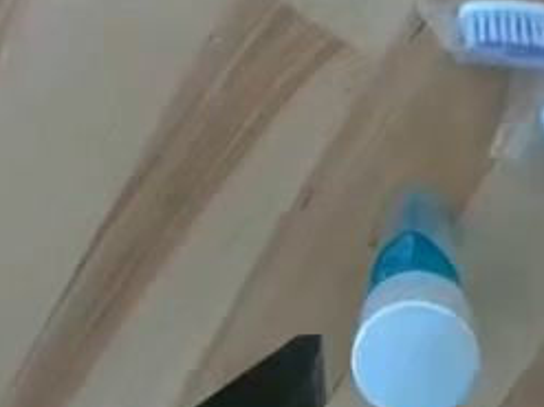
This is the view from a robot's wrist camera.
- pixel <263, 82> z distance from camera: 22.2 centimetres
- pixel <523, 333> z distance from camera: 22.4 centimetres
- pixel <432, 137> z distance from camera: 21.8 centimetres
